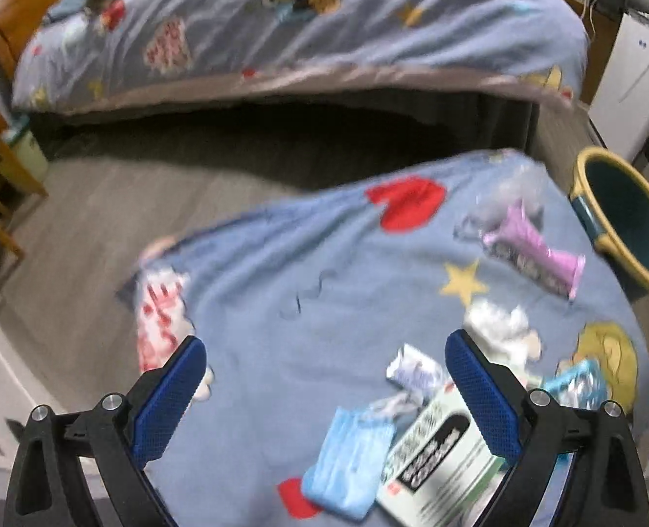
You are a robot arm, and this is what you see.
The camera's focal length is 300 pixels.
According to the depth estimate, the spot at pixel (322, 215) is 28.9 centimetres from the camera.
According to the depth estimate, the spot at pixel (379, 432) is 18.2 centimetres from the camera.
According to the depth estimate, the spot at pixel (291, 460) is 19.4 centimetres from the camera.
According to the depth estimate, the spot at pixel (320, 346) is 24.3 centimetres from the camera.
